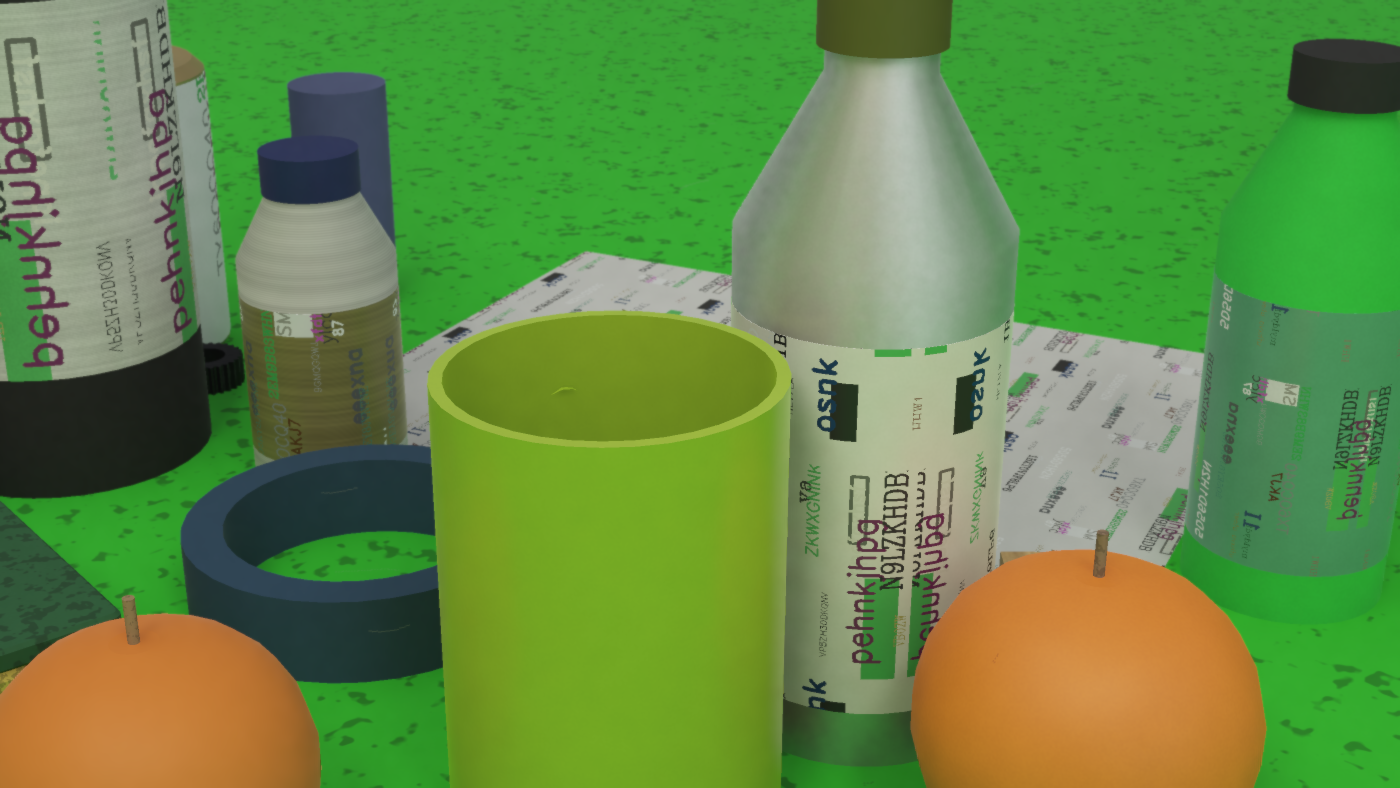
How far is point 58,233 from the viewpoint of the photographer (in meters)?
0.553

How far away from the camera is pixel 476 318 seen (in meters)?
0.734

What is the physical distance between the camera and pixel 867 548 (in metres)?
0.426

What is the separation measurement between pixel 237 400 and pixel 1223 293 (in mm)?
345

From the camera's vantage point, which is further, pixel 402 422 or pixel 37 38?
pixel 402 422

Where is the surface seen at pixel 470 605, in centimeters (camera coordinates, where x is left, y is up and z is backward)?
(4.8, -4.4, -38.4)

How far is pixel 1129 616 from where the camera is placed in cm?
38.0

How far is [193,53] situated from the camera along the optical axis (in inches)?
46.39

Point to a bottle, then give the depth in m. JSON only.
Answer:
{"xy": [1305, 355], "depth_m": 0.485}

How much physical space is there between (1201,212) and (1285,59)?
35.8 cm

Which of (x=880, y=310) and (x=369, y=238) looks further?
(x=369, y=238)

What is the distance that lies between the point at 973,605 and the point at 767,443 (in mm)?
61

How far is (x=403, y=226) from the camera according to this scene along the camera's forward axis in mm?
845

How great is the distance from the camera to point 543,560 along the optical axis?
368 millimetres

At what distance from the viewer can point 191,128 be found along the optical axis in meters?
0.658

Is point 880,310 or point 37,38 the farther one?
point 37,38

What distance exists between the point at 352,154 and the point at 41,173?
91mm

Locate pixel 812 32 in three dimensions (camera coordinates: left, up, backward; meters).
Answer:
(-0.076, 0.244, -1.247)
